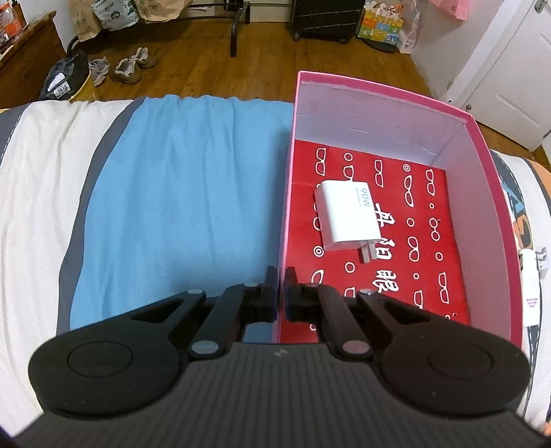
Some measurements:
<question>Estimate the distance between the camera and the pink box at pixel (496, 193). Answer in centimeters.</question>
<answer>Depth: 18.1 centimeters.</answer>
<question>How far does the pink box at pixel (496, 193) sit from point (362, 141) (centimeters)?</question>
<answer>About 16.0 centimeters apart.</answer>
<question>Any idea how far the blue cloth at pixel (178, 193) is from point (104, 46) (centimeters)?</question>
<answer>Best guess: 156.8 centimeters.</answer>
